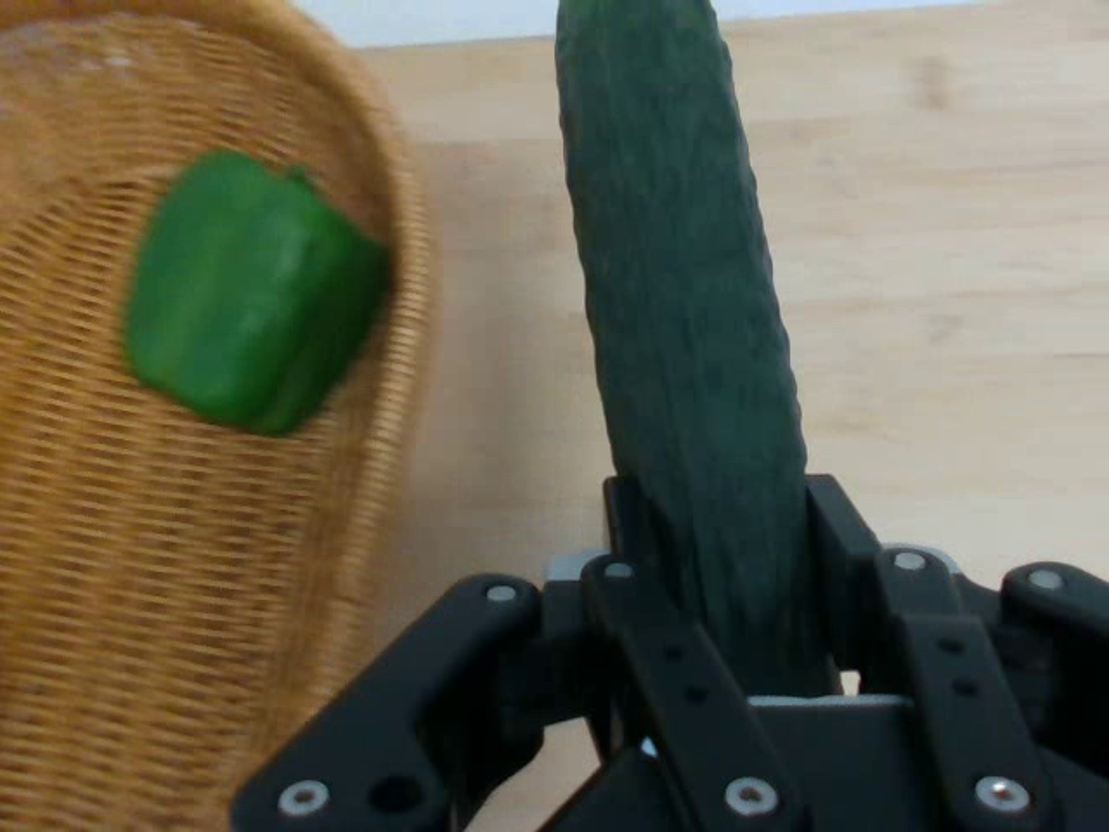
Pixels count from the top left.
(1) How much jaw opening does the green bell pepper require? Measure in inches. Reply in plain English.
Solution: 2.9 inches wide.
(2) How far back from the lens is the green bell pepper? Measure in inches. Reply in plain English.
Solution: Looks like 12.3 inches.
